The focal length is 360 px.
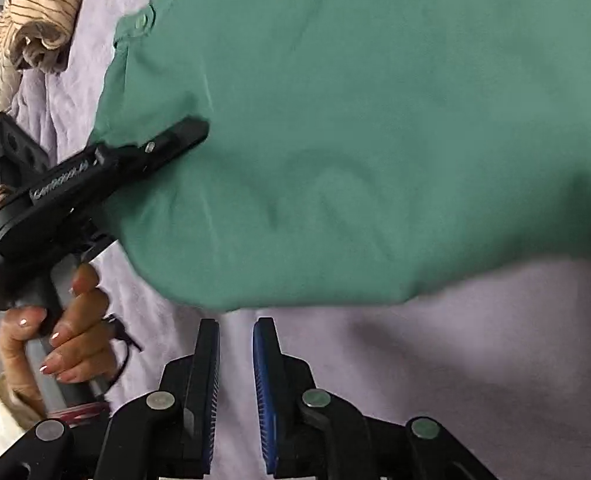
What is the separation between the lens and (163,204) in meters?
0.193

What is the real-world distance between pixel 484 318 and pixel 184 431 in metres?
0.118

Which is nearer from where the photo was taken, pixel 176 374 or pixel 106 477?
pixel 106 477

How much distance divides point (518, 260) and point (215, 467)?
26.7cm

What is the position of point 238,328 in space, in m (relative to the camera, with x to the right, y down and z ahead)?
(-0.037, 0.058, 0.229)

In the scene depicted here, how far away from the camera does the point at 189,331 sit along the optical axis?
0.279 m

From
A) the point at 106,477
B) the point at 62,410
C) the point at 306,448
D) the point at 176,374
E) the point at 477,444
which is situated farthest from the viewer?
the point at 62,410

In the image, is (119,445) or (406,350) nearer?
(119,445)

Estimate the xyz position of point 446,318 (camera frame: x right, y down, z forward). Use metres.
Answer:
(0.065, 0.032, 0.142)

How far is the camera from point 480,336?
13.0 cm

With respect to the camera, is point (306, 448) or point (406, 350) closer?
point (306, 448)

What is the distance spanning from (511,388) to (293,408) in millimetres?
97

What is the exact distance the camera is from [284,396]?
8.8 cm

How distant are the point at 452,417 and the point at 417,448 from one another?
0.270 ft

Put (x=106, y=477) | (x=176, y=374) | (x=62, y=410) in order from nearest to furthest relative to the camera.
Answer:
(x=106, y=477) < (x=176, y=374) < (x=62, y=410)

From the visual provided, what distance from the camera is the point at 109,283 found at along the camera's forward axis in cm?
39.2

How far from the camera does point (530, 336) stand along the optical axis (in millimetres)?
116

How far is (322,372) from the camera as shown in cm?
18.4

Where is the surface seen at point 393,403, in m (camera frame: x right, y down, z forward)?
(0.049, 0.076, 0.155)

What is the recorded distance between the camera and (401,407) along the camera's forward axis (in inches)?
5.96

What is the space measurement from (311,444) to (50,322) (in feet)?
0.543

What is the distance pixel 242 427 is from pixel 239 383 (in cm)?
3.7

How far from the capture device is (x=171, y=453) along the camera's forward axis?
6.7 cm
